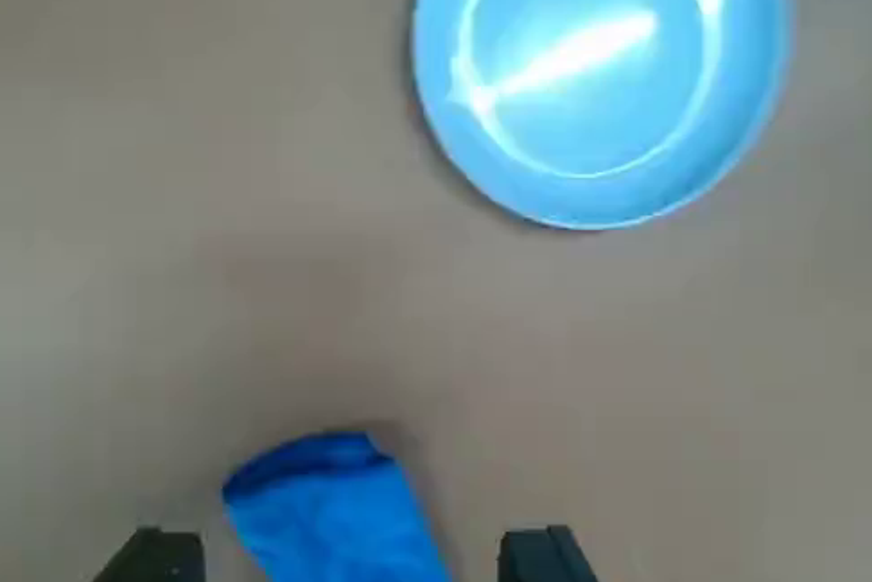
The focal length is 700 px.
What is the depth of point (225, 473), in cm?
42.5
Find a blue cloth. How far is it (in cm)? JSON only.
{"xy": [320, 505], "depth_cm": 39.6}
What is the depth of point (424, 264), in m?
0.406
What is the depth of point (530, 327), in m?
0.415
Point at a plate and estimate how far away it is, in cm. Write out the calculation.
Position in the image: (600, 33)
Opposite edges: (413, 57), (786, 57)
Size in pixels = 786 - 413 = 373 px
Physical size ≈ 20.0 cm
Distance from the camera = focal length · physical size / size in pixels = 700 · 20.0 / 373 = 37.5 cm
